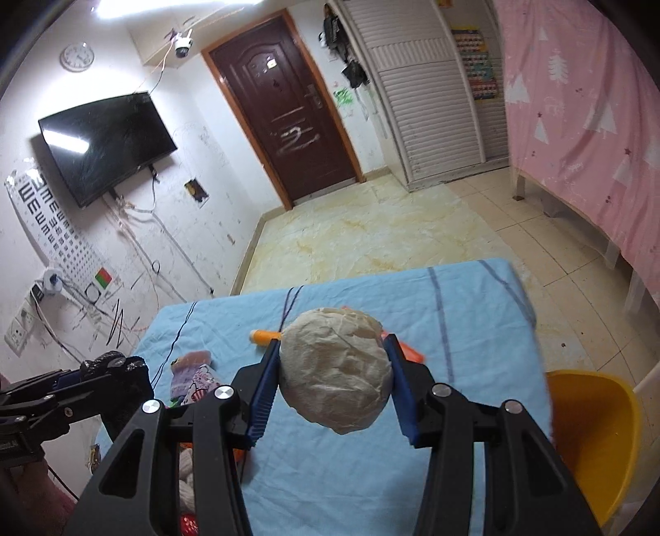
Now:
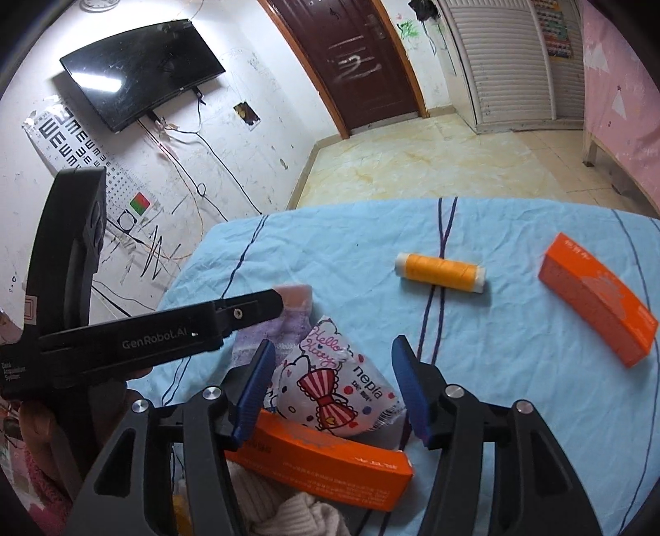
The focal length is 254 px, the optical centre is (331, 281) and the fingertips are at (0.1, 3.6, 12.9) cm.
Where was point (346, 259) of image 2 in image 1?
[232, 334]
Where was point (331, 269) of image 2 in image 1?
[224, 341]
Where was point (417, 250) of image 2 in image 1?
[267, 327]
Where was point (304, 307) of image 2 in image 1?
[204, 363]
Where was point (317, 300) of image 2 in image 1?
[215, 359]
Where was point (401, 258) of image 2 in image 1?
[251, 333]
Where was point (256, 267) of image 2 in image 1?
[186, 340]
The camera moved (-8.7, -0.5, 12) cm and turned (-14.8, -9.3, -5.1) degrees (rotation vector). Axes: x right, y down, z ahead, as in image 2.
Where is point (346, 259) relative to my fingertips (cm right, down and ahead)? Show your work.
In image 1: (232, 334)
Lens distortion: too large to triangulate
Depth by eye ≈ 19.7 cm
Right of the camera = (x - centre x) * depth / focal length = (346 - 331) * 19.7 / 254 = 1.2 cm
Down from the camera = (y - centre y) * depth / focal length = (259 - 281) * 19.7 / 254 = -1.7 cm
Offset = (right, down, depth) - fingertips = (1.2, -1.7, 19.7) - (0.1, 3.6, 12.9) = (1.1, -5.3, 6.8) cm
Between the fingers? no
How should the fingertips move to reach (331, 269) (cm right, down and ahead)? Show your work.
In image 1: (224, 341)
Lens distortion: too large to triangulate
Depth by eye ≈ 19.7 cm
Right of the camera = (x - centre x) * depth / focal length = (331 - 331) * 19.7 / 254 = 0.0 cm
Down from the camera = (y - centre y) * depth / focal length = (269 - 281) * 19.7 / 254 = -0.9 cm
Offset = (right, down, depth) - fingertips = (0.0, -0.9, 19.7) - (0.1, 3.6, 12.9) = (-0.1, -4.5, 6.8) cm
Between the fingers? no
